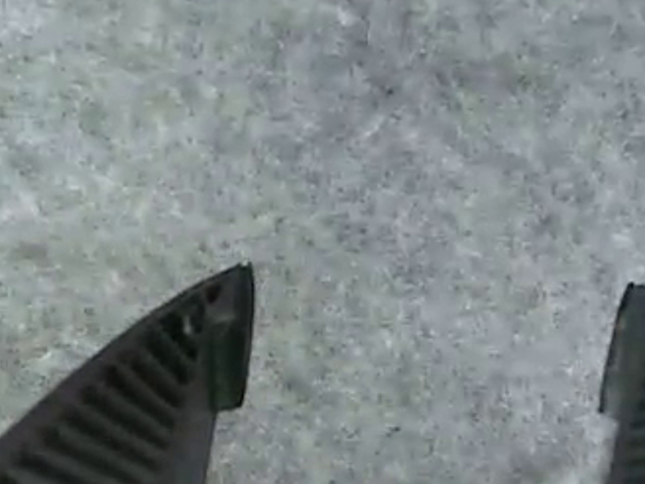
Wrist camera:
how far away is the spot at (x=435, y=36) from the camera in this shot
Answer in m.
approx. 0.173 metres

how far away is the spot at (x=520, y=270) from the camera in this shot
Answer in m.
approx. 0.185 metres

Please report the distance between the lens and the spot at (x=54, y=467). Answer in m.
approx. 0.094 metres

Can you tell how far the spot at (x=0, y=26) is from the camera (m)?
approx. 0.166 metres

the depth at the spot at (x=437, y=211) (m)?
approx. 0.181 metres

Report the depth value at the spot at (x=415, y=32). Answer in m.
approx. 0.172 metres

